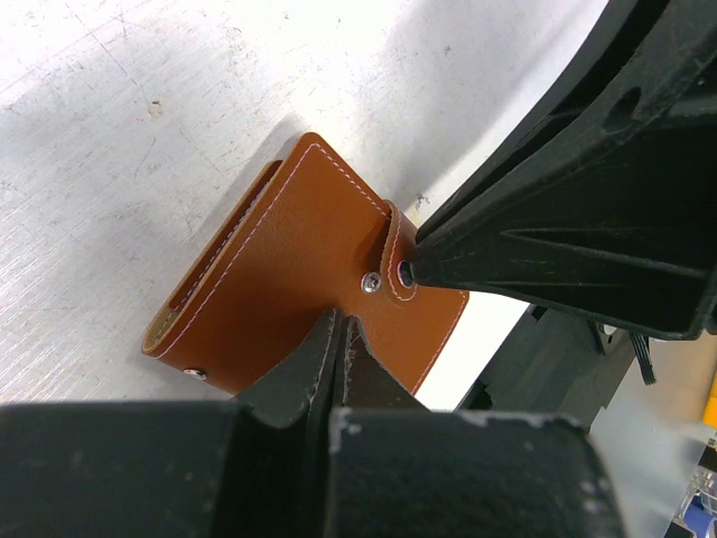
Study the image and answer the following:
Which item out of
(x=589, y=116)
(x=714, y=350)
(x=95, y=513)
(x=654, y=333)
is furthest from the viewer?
(x=714, y=350)

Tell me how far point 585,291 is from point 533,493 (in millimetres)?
113

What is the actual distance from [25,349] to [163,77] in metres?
0.080

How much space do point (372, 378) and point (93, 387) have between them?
0.280ft

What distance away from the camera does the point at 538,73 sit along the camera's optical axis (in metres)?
0.212

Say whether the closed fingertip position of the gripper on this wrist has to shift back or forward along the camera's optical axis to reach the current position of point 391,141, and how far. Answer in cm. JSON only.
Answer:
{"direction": "forward", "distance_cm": 1.8}

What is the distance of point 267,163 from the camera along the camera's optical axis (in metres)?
0.140

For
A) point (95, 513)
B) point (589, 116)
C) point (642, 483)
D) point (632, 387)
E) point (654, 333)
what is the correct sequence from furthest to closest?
point (642, 483)
point (632, 387)
point (654, 333)
point (589, 116)
point (95, 513)

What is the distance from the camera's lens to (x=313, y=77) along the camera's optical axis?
143 millimetres

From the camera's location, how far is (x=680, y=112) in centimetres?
8.0

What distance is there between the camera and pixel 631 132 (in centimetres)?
8.5

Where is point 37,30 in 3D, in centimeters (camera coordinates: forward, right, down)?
(10.0, -7.3, -5.6)

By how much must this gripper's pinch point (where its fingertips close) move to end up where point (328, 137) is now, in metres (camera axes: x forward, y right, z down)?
(0.002, -0.004, -0.064)

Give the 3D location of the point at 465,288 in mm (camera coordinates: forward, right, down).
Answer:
(144, 36, 5)

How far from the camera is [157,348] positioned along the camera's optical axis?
0.119 metres

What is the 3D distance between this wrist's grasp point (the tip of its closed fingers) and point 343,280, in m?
0.015

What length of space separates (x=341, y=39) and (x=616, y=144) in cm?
9.7

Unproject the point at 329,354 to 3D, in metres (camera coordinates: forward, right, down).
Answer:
(0.105, -0.006, 0.019)

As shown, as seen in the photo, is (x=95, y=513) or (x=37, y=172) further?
(x=37, y=172)

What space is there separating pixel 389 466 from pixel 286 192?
4.34 inches

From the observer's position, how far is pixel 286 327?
0.141 meters

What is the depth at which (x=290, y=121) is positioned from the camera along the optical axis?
0.142 meters

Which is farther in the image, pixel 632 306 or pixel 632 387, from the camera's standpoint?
pixel 632 387

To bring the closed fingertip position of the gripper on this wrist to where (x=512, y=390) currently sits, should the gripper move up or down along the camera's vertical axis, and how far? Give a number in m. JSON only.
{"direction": "down", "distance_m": 0.053}

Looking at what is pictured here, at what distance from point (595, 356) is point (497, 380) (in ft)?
0.370

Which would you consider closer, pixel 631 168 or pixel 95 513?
pixel 95 513

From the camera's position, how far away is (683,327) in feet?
0.369
